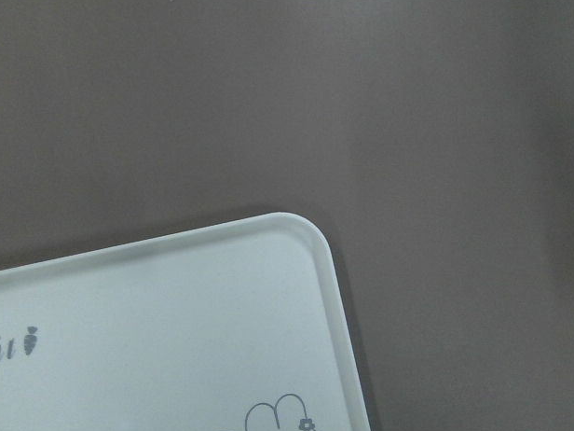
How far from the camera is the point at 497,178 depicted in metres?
0.333

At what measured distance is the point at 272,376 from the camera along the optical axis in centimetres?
28.9

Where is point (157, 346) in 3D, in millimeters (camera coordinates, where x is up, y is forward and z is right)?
(-84, 276, -82)

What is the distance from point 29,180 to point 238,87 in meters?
0.145

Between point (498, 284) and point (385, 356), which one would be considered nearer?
point (385, 356)

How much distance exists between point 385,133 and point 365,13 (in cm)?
8.9

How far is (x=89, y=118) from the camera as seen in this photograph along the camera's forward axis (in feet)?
0.907

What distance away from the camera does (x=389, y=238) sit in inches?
12.30

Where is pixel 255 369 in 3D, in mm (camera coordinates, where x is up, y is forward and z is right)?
(-102, 287, -21)

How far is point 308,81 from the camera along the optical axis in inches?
12.07

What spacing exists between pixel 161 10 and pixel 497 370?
1.152ft

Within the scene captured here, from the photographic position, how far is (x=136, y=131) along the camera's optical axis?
28.2cm

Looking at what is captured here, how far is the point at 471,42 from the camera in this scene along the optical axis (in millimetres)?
334

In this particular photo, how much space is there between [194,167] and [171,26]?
9.5 cm

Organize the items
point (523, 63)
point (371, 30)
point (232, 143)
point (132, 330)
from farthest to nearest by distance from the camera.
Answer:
point (523, 63)
point (371, 30)
point (232, 143)
point (132, 330)

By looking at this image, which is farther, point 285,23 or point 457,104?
point 457,104

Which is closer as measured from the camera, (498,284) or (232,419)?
(232,419)

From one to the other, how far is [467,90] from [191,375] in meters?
0.286

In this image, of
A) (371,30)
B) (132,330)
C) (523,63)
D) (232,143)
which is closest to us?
(132,330)

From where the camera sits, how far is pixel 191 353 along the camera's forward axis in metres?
0.280

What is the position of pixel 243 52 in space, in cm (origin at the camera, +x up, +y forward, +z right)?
(11.1, 29.8, -3.0)

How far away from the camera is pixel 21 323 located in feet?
0.857

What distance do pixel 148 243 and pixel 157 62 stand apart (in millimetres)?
119
